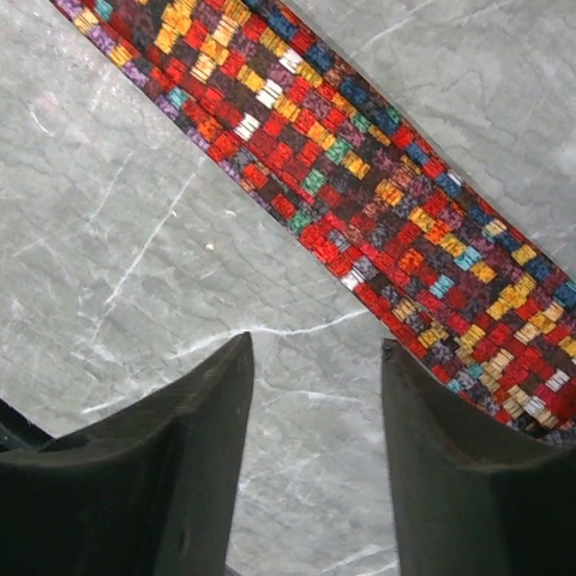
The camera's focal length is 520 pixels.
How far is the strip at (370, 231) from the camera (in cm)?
18.5
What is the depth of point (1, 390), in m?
0.238
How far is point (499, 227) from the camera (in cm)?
18.2
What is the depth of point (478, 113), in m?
0.172
